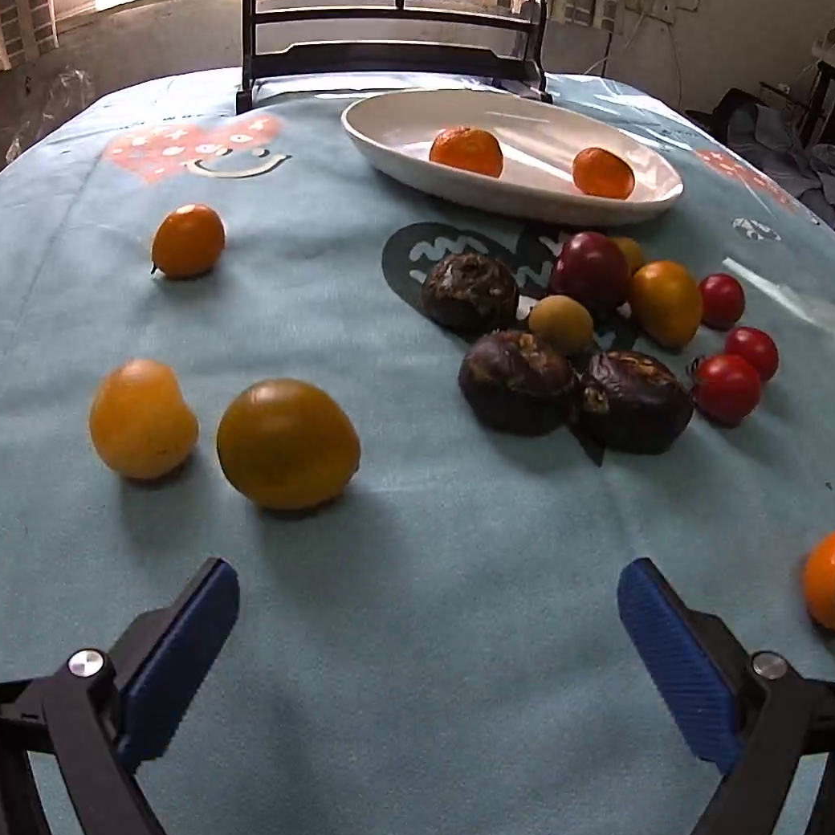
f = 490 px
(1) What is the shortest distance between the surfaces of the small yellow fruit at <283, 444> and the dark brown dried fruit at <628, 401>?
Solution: 7.9 cm
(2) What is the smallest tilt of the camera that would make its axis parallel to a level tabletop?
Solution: 50°
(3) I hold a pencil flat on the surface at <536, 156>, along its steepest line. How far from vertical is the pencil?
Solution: 89°
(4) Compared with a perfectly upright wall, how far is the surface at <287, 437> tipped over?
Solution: 49°
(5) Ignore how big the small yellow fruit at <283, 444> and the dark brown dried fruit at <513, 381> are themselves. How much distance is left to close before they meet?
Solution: 4.5 cm
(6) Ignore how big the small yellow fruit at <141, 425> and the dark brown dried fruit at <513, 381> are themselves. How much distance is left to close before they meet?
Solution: 8.9 cm
